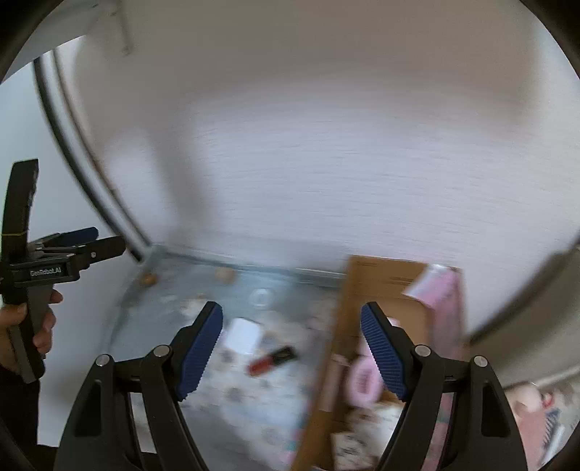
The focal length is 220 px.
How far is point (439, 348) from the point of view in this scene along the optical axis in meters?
0.234

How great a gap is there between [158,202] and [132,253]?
0.211 metres

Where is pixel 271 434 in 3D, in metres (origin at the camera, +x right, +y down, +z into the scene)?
(-0.025, 0.267, 0.225)

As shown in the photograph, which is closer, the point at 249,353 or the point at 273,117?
the point at 273,117

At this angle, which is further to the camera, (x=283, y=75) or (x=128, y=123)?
(x=128, y=123)

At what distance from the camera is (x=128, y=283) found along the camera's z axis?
430mm

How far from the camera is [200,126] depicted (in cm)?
22.6

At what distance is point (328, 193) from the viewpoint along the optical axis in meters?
0.251

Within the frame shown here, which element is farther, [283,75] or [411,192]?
[411,192]

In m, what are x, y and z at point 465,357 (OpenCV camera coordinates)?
(0.202, 0.131, 0.169)

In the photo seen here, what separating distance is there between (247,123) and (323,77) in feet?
0.317

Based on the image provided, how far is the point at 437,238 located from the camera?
9.27 inches

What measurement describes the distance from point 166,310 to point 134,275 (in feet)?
0.475

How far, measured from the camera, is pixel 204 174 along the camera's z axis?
28.1 centimetres

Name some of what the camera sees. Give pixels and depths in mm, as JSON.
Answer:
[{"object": "cardboard box", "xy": [366, 290], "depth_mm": 336}, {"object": "white block", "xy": [241, 335], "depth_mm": 336}]

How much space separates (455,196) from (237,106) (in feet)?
0.815

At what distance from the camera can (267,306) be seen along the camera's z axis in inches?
14.57

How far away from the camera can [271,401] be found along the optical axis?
10.28 inches
